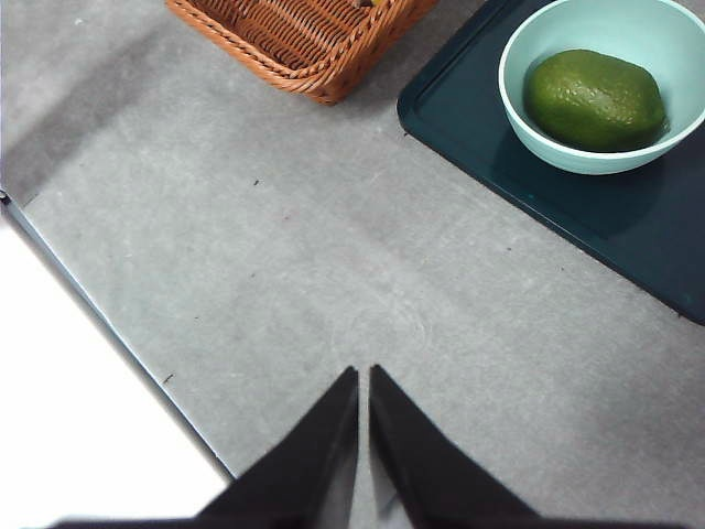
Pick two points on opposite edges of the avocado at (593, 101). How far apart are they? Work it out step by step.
Physical span ≈ 8.5 cm
Edge pixels: (523, 84), (666, 120)
Span in pixels = √((666 - 523)² + (120 - 84)²) = 147 px
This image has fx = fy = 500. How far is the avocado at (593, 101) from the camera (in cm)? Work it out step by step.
Depth = focal length × physical span / span in pixels = 500 × 8.5 / 147 = 28.9 cm
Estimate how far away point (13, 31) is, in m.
0.52
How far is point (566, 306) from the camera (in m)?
0.30
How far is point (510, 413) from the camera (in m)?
0.29
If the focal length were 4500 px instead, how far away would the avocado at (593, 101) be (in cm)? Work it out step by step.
Depth = focal length × physical span / span in pixels = 4500 × 8.5 / 147 = 260.2 cm
